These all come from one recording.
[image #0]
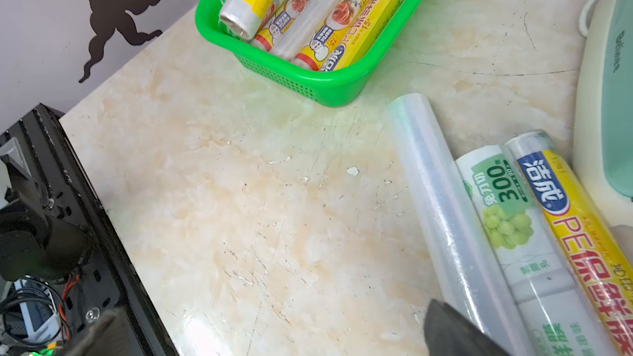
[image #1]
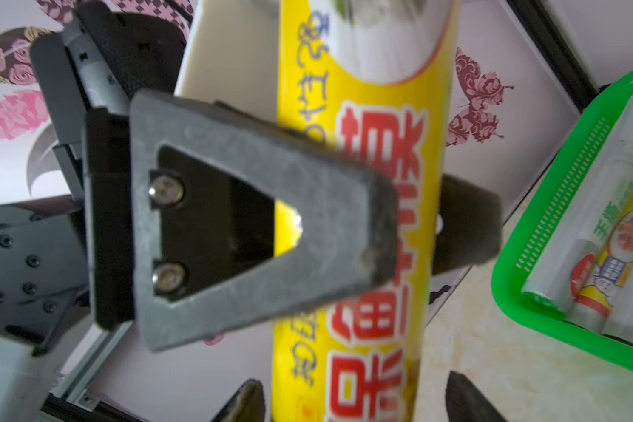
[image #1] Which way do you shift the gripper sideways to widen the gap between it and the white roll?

left

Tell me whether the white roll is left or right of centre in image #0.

right

